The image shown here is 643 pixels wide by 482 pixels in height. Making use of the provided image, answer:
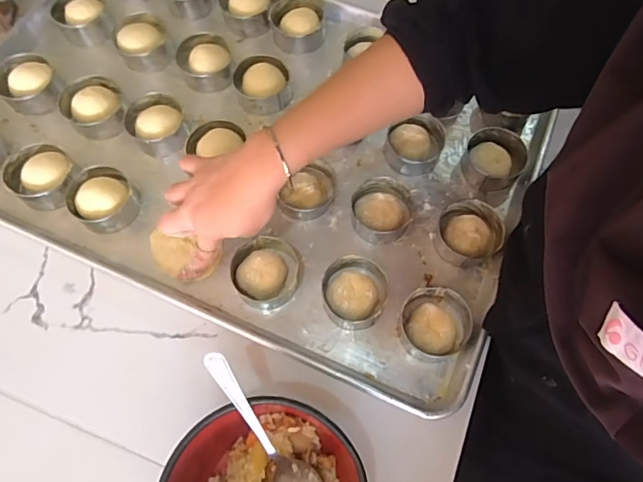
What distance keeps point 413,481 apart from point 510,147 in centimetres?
33.7

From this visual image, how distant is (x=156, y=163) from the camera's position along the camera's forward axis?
0.51 metres

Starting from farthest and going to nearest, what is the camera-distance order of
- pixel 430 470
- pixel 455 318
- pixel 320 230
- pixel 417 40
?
pixel 320 230, pixel 455 318, pixel 430 470, pixel 417 40

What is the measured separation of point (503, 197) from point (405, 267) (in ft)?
0.43

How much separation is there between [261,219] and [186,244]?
0.11 metres

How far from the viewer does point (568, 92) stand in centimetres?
33.3

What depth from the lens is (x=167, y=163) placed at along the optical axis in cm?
50.8

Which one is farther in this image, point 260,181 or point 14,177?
point 14,177

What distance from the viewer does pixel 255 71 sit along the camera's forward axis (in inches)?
20.31

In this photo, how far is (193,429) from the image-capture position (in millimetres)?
341

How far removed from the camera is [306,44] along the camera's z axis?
55.4 cm

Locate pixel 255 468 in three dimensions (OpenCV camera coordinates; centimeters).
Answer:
(-5.1, 17.9, 36.7)

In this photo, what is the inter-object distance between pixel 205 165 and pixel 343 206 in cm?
14.8

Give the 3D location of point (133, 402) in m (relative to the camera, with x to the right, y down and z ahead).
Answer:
(-0.165, 0.142, 0.418)

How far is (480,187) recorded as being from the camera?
47.6 cm

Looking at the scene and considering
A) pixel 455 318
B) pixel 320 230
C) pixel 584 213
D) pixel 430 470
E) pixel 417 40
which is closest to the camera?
pixel 584 213

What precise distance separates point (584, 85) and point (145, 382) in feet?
1.42

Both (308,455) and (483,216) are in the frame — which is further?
(483,216)

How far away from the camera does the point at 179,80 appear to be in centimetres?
54.9

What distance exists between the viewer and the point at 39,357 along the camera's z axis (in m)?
0.43

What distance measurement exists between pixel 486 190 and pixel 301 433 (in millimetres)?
298

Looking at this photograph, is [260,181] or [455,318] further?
[455,318]

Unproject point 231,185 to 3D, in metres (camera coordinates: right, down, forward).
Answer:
(-0.070, -0.044, 0.370)
